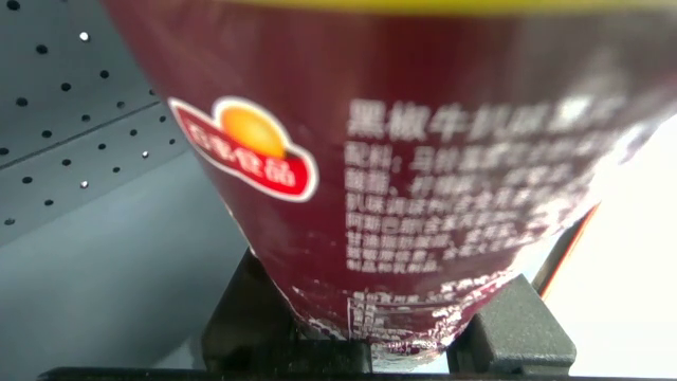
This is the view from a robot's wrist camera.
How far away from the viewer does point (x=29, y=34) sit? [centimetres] 19.6
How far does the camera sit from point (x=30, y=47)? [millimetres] 200
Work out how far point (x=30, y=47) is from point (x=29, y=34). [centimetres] 0.7
